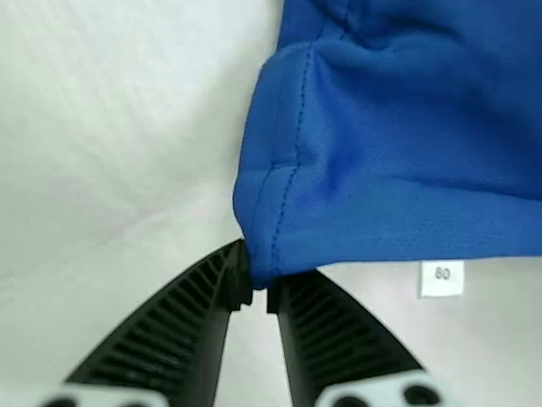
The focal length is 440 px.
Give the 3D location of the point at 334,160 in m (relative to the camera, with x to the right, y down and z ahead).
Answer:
(0.021, -0.014, 0.147)

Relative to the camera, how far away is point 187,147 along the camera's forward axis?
16.3 centimetres

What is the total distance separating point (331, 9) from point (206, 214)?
3.40 inches

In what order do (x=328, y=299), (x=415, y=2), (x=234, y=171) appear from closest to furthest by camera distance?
(x=328, y=299)
(x=415, y=2)
(x=234, y=171)

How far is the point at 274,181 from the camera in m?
0.138

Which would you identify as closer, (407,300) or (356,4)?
(356,4)

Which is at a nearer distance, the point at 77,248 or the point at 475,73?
the point at 475,73

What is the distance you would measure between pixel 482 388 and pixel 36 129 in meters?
0.210

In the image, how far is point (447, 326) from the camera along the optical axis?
0.600 feet

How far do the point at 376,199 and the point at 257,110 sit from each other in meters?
0.051

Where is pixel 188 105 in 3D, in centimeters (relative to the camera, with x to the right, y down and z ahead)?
(-2.9, -3.5, 15.8)

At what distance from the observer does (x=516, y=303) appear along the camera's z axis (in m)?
0.177

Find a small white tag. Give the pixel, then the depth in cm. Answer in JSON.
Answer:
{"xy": [443, 275], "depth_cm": 17.4}

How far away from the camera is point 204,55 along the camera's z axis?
151 millimetres

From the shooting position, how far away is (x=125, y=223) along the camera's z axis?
17.7cm

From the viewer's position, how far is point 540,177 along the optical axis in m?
0.158

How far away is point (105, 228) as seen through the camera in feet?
0.585

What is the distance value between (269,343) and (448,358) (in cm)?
7.6
